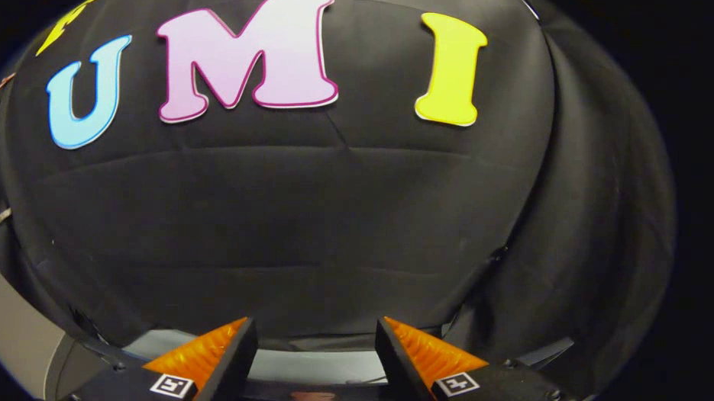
**Question:** Kindly provide the distance between the surface at x=123, y=160 and the surface at x=165, y=267. Roughly is fine.
**Answer:** 14in

**Question:** What's the distance to the surface at x=179, y=81 from the camera position? Roughly is fine.
**Answer:** 13in

**Question:** What is the Euclidean distance between the surface at x=356, y=313 and the surface at x=214, y=197? Roughly is fine.
**Answer:** 21in

**Question:** camera to the surface at x=123, y=160 distance pls
Roughly is fine.
**Answer:** 14in

**Question:** Please tell me whether the surface at x=214, y=197 or the surface at x=258, y=80 is farther from the camera.
**Answer:** The surface at x=214, y=197

**Question:** How far into the scene is the surface at x=181, y=307, counting from the camera? Roughly is fine.
**Answer:** 22in

**Question:** Judge whether the surface at x=356, y=313 lies more than 11in away from the camera.
**Answer:** Yes

**Question:** Distance of the surface at x=165, y=267 from the lens? Roughly is fine.
**Answer:** 20in

